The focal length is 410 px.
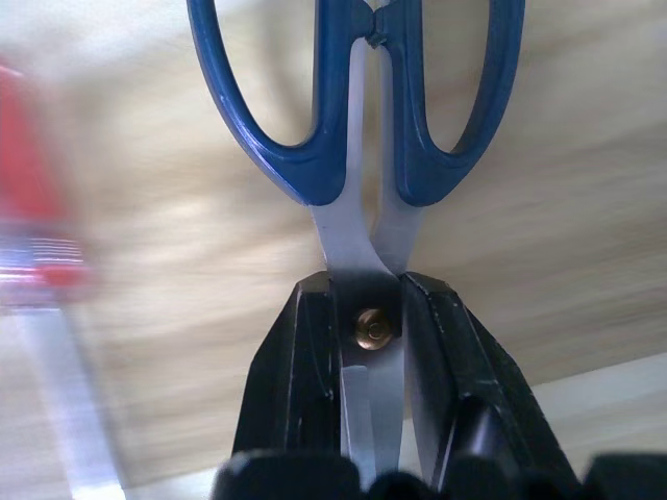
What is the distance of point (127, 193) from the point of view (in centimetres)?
12.9

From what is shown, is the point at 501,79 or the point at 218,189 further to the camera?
the point at 218,189

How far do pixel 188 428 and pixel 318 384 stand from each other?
85 mm

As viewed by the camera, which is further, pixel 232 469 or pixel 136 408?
pixel 136 408

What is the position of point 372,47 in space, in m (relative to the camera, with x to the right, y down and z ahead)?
(0.008, -0.043, 0.085)

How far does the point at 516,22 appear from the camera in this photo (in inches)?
3.42

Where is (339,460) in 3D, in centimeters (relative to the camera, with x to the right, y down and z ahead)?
(0.1, 2.5, 5.0)

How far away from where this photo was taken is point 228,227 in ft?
0.410

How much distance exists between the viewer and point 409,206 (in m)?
0.091

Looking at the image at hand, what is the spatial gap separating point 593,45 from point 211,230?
119mm

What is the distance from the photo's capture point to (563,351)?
0.114m

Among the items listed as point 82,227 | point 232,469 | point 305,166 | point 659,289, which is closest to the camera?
point 232,469

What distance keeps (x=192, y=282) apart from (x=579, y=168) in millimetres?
116

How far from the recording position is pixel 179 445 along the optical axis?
0.423 feet

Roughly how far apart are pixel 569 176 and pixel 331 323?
7.9 cm

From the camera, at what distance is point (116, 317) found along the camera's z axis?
13.1cm

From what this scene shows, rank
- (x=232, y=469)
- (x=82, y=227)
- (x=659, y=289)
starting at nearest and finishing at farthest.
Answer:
(x=232, y=469), (x=659, y=289), (x=82, y=227)

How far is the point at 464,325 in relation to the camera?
0.074 meters

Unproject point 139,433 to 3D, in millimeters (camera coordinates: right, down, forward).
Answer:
(-63, 58, 131)

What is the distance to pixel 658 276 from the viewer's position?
109mm

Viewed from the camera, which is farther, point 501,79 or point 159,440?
point 159,440

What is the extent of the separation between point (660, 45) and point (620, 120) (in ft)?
0.073
